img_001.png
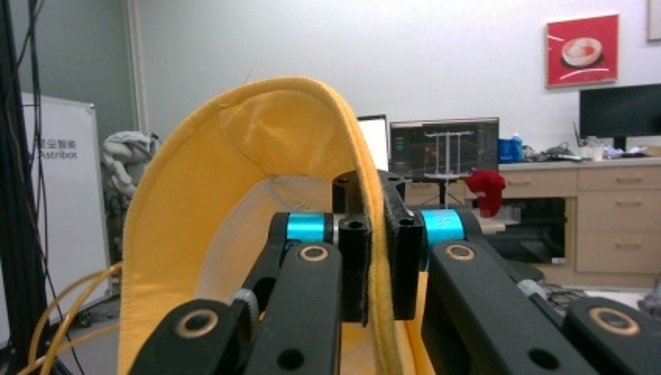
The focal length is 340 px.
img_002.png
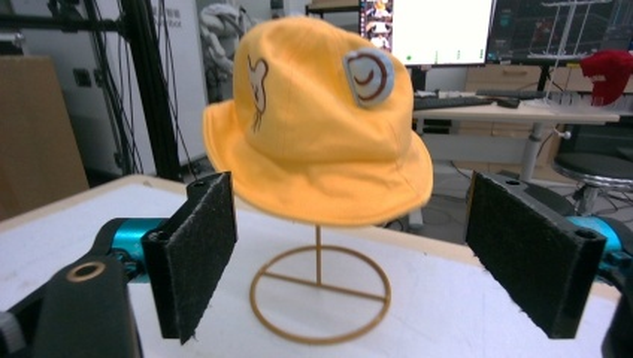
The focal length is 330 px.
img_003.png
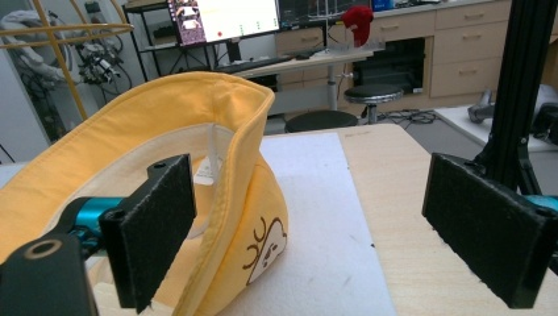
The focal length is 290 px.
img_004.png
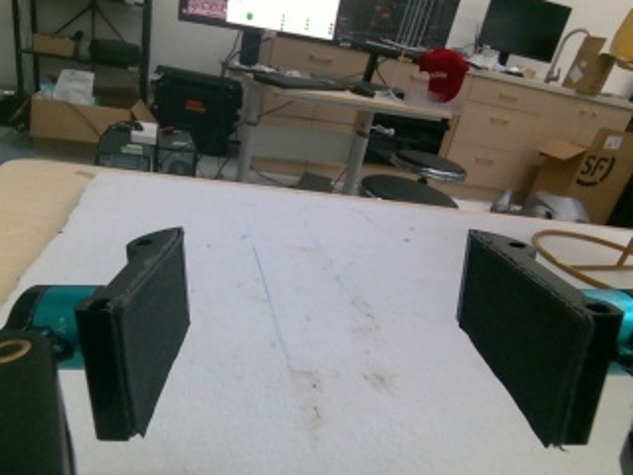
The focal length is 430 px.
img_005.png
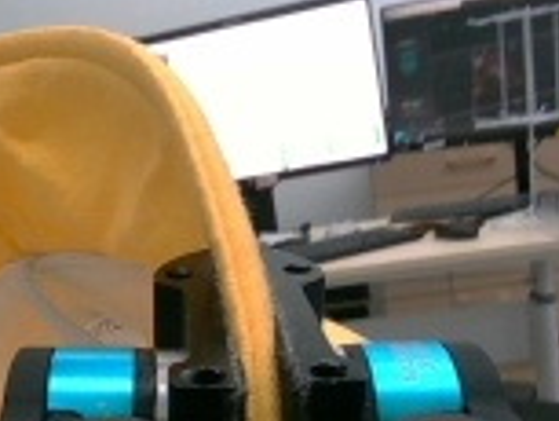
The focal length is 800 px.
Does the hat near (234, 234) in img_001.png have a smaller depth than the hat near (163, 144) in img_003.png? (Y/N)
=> Y
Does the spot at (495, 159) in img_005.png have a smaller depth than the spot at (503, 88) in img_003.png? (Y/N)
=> N
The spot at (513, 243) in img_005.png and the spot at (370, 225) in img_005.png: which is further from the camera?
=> The spot at (370, 225) in img_005.png
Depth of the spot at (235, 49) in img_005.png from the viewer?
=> 179 cm
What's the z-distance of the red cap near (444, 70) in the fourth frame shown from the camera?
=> 171 cm
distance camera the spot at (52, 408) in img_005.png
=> 8 cm
